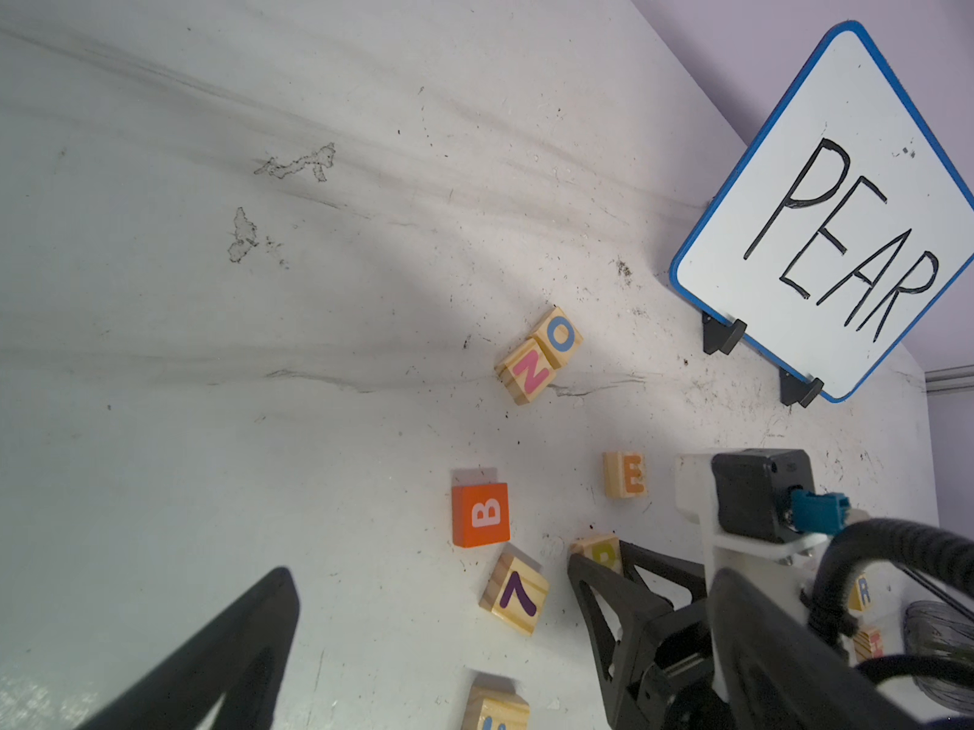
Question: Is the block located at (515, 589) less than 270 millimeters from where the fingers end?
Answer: yes

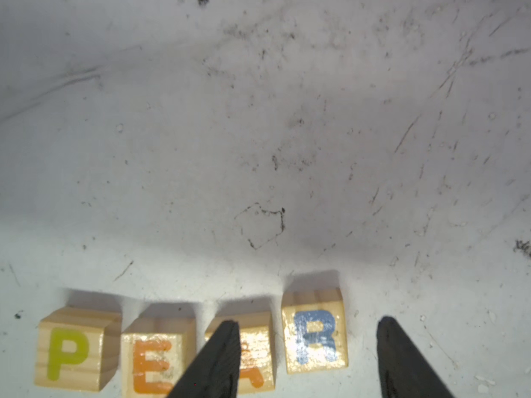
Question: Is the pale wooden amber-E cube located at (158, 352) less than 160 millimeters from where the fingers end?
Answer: yes

